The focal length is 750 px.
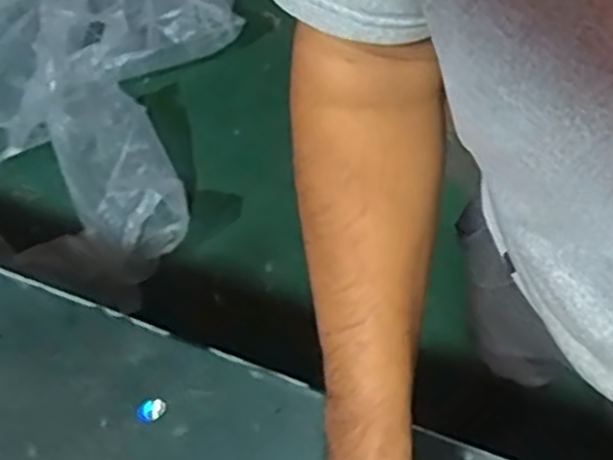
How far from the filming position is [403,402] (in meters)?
0.434

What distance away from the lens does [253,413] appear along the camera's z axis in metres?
0.710

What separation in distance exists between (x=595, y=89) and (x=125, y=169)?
57.47 inches

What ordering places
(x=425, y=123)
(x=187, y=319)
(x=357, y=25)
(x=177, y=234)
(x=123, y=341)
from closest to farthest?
(x=357, y=25) < (x=425, y=123) < (x=123, y=341) < (x=187, y=319) < (x=177, y=234)

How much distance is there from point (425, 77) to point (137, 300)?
115.7 centimetres

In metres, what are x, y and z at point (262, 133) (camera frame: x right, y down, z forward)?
(-0.092, -0.213, 1.699)

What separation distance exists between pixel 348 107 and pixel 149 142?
52.91 inches

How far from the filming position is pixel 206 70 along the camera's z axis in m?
1.723

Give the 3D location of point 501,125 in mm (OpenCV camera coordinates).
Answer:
(71, -38, 266)

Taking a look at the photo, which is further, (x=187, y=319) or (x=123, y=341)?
(x=187, y=319)

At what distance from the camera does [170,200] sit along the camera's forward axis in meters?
1.555

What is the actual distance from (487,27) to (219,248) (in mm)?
1373

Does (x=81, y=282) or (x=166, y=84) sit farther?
(x=166, y=84)

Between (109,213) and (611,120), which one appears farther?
(109,213)

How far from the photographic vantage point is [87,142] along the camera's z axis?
5.740ft

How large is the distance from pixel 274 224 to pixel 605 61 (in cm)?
141.3

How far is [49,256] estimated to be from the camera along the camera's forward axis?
1.465 meters

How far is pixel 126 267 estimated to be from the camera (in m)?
1.507

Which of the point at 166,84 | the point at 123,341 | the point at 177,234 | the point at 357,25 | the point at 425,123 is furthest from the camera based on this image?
the point at 166,84

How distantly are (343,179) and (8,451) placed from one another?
1.641ft

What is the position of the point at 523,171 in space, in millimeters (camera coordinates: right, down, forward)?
(82, -22, 279)

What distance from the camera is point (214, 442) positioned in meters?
0.707

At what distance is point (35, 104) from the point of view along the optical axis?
5.967 ft
